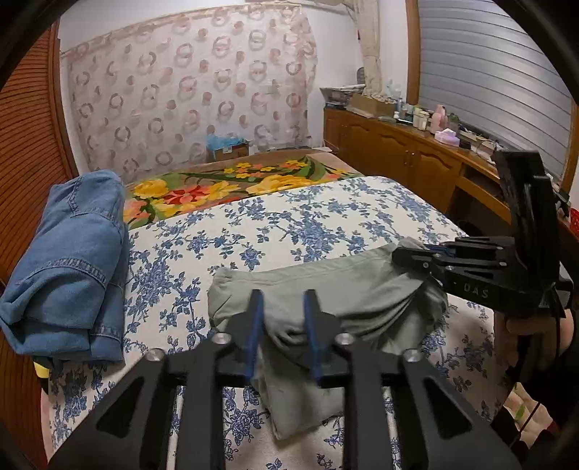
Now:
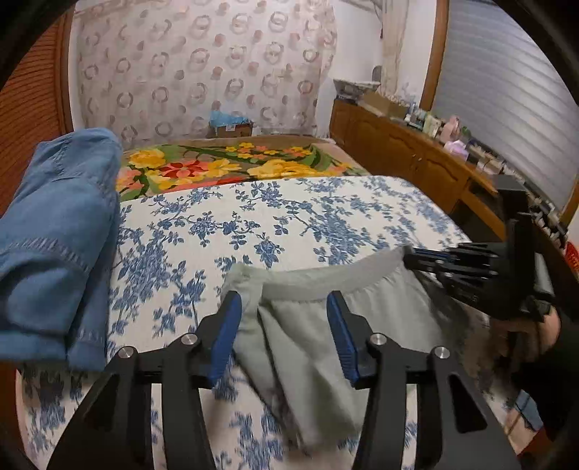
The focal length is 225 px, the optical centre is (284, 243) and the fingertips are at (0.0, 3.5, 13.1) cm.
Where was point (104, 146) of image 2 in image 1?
[110, 185]
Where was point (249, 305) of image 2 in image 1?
[231, 299]
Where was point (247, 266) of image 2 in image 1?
[232, 270]
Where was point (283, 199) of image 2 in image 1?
[266, 211]
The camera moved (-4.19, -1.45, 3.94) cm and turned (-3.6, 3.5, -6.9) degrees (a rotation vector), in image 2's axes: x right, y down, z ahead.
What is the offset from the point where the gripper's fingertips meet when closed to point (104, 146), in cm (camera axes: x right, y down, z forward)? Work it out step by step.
Same point in image 1: (110, 185)
Lens distortion: too large to triangulate
Depth ≈ 16.6 cm
Right of the camera ≈ -19.3 cm
Down from the camera ≈ -10.5 cm
Offset = (right, down, depth) − fingertips = (-19.3, -10.5, 16.6) − (0.0, 3.5, 13.1) = (-19.3, -14.0, 3.5) cm
Between the fingers? no
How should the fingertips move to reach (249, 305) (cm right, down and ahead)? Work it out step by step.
Same point in image 1: (231, 299)
Lens distortion: small
Without the rotation = (231, 299) rotated by (3.6, -3.5, 6.9) degrees = (211, 277)
Shift in x = 211 − 249 = -38 px
Pixels from centre = 211 − 284 = -73 px
Depth = (focal length × move right − pixels from centre × move ahead) / shift = (225 × (-4.19) − (-73) × 3.94) / (-38) = (-942.75 − (-287.62)) / (-38) = -655.13 / (-38) = 17.2 cm
Right of the camera ≈ -2.8 cm
Down from the camera ≈ 4.9 cm
Offset = (right, down, depth) − fingertips = (-2.8, 4.9, 17.2) − (0.0, 3.5, 13.1) = (-2.8, 1.4, 4.1) cm
Between the fingers? no
